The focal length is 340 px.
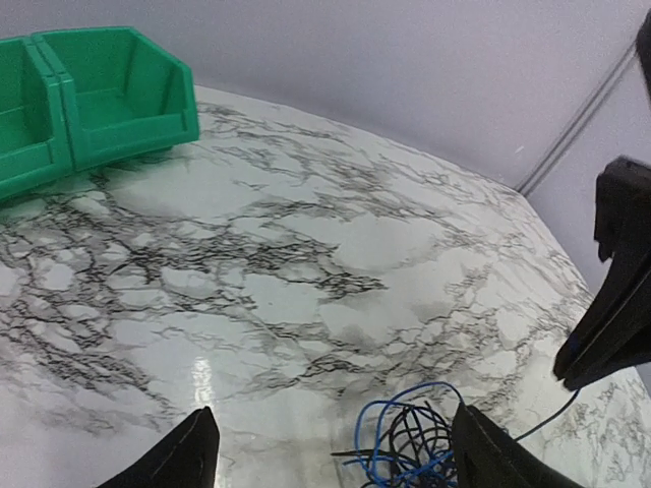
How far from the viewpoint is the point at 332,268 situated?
0.929 feet

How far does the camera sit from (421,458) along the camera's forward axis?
0.191m

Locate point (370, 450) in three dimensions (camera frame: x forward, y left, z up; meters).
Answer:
(0.184, -0.024, -0.122)

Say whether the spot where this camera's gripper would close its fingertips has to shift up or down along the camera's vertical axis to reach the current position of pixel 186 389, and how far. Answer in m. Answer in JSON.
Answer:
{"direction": "down", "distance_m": 0.023}

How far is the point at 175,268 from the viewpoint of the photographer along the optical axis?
0.216m

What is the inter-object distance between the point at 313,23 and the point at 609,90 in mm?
696

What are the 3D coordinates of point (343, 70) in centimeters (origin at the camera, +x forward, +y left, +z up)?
(48.1, -1.8, 27.8)

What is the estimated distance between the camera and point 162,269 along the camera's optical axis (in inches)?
8.29

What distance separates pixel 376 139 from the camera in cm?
53.3

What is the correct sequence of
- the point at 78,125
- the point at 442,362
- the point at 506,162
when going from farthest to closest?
the point at 506,162 > the point at 442,362 > the point at 78,125

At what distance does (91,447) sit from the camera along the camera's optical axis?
12.1cm

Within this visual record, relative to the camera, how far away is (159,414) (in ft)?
0.494

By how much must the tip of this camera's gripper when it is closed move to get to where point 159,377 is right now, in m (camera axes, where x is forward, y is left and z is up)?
(0.072, 0.096, -0.017)

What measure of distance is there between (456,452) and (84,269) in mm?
224

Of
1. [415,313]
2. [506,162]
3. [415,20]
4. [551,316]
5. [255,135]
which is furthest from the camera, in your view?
[506,162]

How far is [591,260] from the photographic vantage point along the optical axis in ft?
2.009

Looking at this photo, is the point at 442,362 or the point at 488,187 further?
the point at 488,187

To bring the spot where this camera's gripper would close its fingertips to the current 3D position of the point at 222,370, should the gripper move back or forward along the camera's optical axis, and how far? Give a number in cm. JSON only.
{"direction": "forward", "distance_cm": 9.2}

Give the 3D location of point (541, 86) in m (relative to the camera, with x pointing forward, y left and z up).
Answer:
(0.560, -0.431, 0.337)

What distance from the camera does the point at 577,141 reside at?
2.156 feet

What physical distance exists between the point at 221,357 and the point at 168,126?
194 millimetres

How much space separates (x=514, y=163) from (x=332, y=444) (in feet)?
2.470

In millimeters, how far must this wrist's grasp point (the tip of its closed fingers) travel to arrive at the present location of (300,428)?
103

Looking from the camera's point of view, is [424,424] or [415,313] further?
[415,313]

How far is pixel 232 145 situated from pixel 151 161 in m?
0.095

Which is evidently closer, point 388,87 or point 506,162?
point 388,87

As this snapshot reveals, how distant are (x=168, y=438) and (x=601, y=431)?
1.505ft
